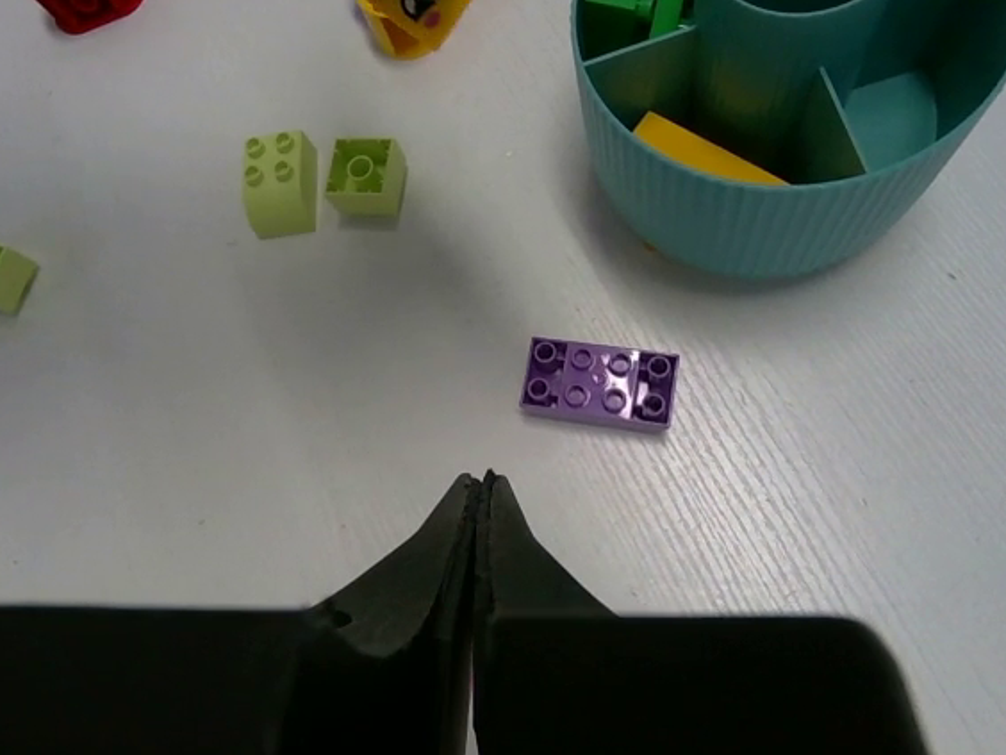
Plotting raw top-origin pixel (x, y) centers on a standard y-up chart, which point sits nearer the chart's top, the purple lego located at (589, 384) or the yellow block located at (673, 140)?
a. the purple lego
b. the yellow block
a. the purple lego
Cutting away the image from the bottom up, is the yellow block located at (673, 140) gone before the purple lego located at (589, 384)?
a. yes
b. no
b. no
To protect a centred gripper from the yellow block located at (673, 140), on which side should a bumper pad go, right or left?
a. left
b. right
b. right
